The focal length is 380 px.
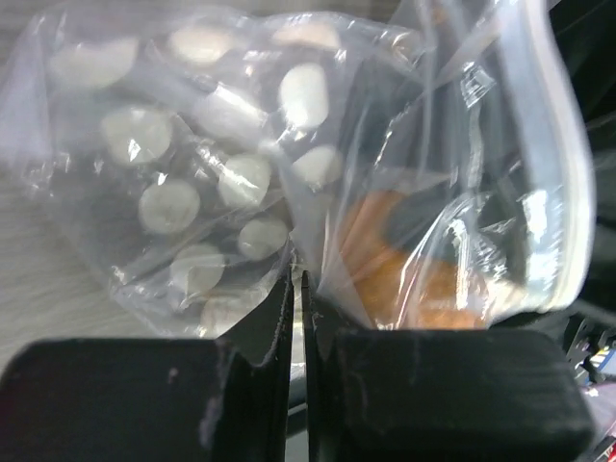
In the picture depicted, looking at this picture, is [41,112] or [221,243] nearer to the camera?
[41,112]

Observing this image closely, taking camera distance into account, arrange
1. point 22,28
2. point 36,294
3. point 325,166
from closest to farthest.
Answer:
point 22,28
point 36,294
point 325,166

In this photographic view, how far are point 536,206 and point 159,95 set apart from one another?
0.104 metres

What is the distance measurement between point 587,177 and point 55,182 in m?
0.136

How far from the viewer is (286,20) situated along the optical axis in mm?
113

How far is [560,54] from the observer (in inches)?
4.78

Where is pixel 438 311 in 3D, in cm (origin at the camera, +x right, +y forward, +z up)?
(3.9, 11.3, -2.3)

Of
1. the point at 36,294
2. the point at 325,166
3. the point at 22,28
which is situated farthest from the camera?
the point at 325,166

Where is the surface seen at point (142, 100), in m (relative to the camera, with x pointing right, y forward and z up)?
(-0.045, 0.102, 0.036)

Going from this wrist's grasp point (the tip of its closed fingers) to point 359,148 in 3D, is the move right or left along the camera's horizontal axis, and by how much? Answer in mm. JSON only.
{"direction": "right", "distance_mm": 21}

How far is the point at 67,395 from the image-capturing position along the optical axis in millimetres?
31

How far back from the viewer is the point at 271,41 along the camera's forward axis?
4.46 inches

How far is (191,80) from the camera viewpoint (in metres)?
0.106

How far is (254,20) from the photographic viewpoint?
4.29 inches

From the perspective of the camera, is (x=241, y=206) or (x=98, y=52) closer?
(x=98, y=52)

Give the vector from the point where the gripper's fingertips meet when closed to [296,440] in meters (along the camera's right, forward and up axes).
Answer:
(-0.003, 0.055, -0.095)

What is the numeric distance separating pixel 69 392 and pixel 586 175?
0.360 feet

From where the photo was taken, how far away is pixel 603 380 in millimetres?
443

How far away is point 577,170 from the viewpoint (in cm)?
9.1

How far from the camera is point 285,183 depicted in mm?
130

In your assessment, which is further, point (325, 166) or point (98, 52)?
point (325, 166)

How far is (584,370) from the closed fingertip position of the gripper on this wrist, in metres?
0.409

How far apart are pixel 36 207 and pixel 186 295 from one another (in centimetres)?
5.1

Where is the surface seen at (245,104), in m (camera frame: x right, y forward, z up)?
(-0.019, 0.115, 0.039)

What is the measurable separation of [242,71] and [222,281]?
0.069m

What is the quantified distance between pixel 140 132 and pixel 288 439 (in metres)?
0.172

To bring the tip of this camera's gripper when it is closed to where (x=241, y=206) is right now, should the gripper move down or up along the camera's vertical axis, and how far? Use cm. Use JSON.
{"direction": "up", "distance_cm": 2.7}
